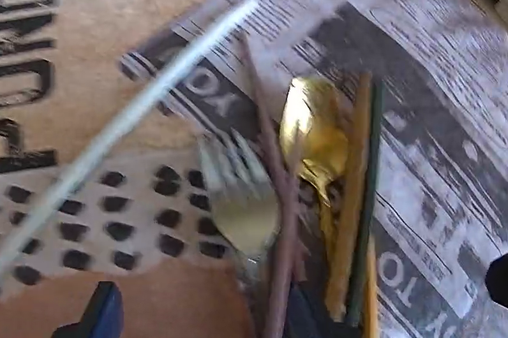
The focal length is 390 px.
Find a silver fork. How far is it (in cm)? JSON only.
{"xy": [243, 199], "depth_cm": 15.0}
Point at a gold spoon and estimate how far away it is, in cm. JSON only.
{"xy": [310, 108], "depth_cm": 16.3}
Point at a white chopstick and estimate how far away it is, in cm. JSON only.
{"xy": [232, 18], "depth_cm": 19.2}
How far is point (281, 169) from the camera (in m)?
0.17
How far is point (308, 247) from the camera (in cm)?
15.7
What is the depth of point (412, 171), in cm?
18.1
